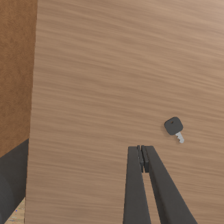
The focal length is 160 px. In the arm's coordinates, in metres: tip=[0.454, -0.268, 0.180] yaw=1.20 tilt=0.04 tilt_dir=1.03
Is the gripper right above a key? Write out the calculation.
Key: pixel (174, 127)
Going straight down, the gripper lands at: (130, 114)
Error right in the image ≈ 0.064 m
Error up in the image ≈ -0.022 m
Image right, in the arm's axes = (cos(yaw), sin(yaw)) = (cos(1.20), sin(1.20)) = (0.362, 0.932)
Image up, in the arm's axes = (-sin(yaw), cos(yaw)) = (-0.932, 0.362)
Move = error right · image right + error up · image up = 0.064 · (0.362, 0.932) + (-0.022) · (-0.932, 0.362) = (0.044, 0.052) m
Goal = tip + move = (0.454, -0.268) + (0.044, 0.052) = (0.498, -0.216) m
Length of the move = √(0.044² + 0.052²) = 0.068 m
Lined up (within 0.02 m)? 0.068 ≥ 0.02, so no
